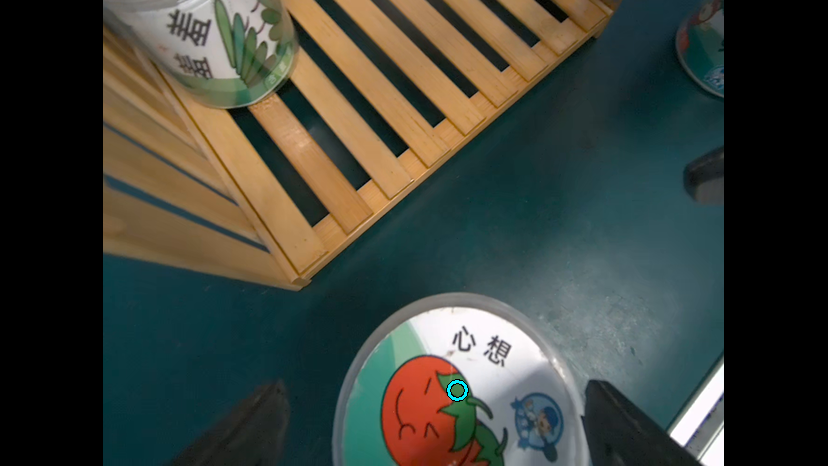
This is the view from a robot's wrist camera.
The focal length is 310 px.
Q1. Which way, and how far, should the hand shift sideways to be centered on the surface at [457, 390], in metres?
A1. right 0.007 m

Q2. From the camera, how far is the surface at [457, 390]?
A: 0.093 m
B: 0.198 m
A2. A

